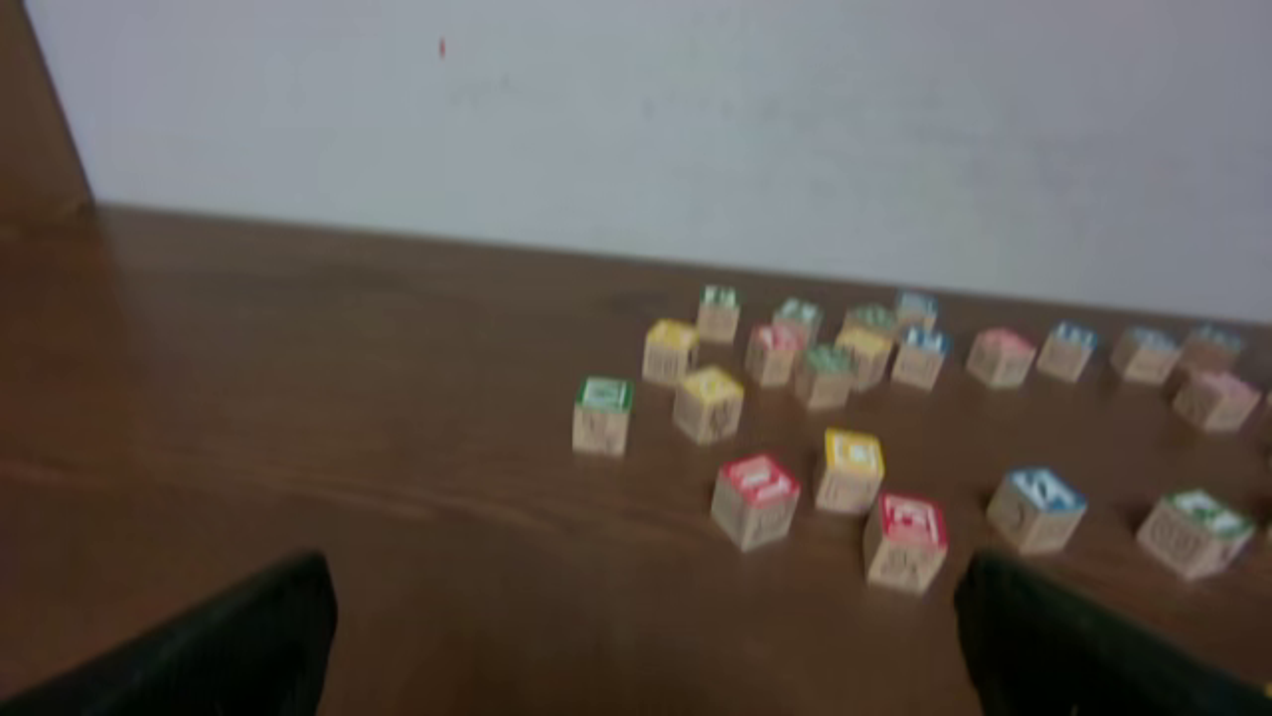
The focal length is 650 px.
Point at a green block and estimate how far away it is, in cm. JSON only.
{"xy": [603, 390], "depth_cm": 37.1}
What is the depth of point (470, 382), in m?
0.422
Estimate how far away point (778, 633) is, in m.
0.279
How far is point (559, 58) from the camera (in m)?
0.534
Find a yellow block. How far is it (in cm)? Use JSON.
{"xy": [855, 450], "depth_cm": 34.4}
